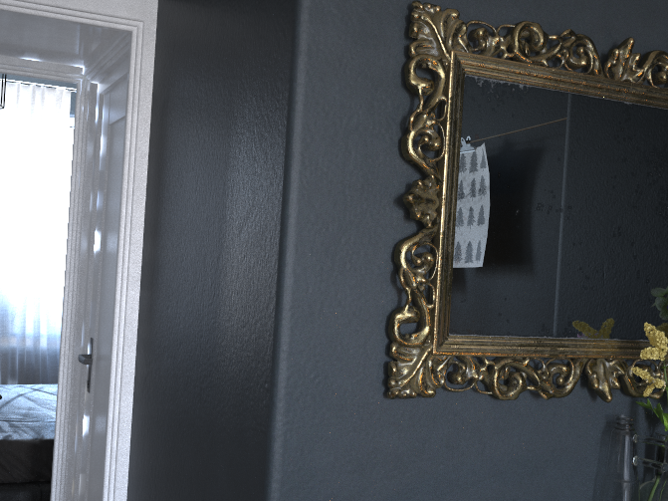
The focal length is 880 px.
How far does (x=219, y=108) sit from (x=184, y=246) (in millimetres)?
386

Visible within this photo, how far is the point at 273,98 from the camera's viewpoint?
1.73m

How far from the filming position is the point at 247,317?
1.78 metres

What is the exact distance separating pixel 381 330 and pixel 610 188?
2.05 ft

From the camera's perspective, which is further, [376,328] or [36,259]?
[36,259]

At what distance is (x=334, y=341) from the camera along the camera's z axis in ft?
5.51

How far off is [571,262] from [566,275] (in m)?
0.03

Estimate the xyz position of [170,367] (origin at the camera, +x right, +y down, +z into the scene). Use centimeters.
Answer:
(-42, 30, 227)

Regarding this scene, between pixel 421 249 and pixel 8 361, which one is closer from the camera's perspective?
pixel 421 249

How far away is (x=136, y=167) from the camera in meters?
2.61

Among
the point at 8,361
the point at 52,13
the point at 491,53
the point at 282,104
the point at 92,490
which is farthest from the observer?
the point at 8,361

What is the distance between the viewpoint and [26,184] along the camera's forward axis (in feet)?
22.3

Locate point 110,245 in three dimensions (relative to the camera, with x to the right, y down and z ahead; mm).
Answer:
(-820, -18, 3204)

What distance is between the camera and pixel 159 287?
2.41 m

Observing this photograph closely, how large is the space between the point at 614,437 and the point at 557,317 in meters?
0.29

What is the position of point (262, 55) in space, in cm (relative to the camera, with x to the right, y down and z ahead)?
(-15, -40, 180)

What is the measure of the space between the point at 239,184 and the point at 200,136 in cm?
33

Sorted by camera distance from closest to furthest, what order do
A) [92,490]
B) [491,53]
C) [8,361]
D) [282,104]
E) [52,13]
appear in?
[282,104]
[491,53]
[52,13]
[92,490]
[8,361]

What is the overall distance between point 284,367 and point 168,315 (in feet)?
2.50

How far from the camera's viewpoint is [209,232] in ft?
6.70

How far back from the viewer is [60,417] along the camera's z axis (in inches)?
136

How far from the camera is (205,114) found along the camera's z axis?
213 centimetres

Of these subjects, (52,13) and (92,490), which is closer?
(52,13)
